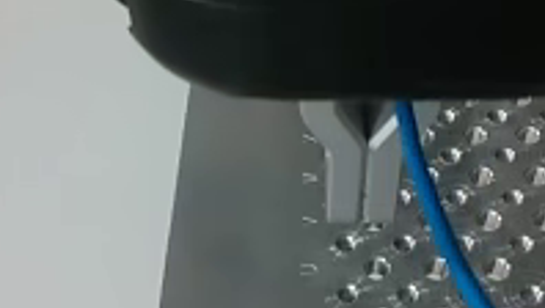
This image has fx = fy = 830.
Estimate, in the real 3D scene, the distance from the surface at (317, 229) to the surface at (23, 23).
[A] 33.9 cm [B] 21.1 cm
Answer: [B]
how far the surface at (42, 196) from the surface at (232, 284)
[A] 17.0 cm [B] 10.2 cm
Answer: [B]
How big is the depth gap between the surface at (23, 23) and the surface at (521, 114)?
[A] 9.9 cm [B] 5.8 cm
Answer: [A]
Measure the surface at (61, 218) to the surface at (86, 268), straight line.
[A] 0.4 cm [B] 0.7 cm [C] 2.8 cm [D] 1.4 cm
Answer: [C]
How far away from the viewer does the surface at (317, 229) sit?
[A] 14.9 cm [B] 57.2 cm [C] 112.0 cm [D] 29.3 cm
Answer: [D]
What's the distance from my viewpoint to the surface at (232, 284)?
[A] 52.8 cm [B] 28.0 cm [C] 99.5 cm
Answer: [B]
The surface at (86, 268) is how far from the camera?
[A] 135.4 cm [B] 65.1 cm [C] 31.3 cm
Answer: [C]
